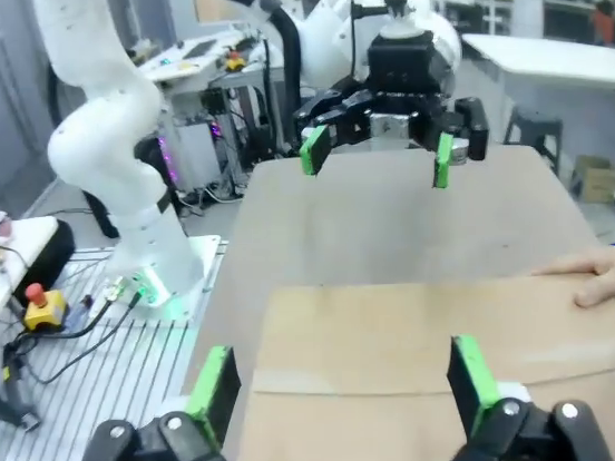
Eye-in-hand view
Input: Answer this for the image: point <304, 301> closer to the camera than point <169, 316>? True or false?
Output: true
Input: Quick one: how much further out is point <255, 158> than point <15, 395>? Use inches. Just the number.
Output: 71.5
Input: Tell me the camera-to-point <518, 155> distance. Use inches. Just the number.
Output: 28.5
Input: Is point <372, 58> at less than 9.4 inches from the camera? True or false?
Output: false
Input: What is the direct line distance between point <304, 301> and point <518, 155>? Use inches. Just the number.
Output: 23.2
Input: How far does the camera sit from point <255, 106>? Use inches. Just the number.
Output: 85.8
